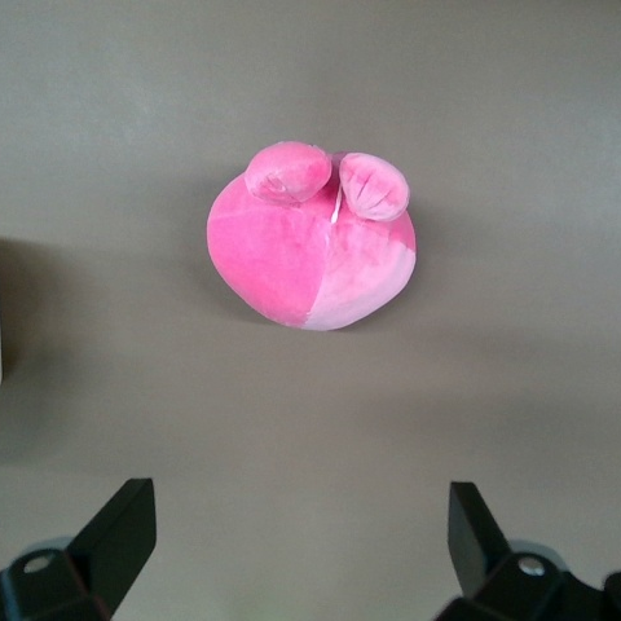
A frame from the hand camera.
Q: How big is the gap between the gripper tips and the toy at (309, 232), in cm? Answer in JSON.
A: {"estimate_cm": 24.1}
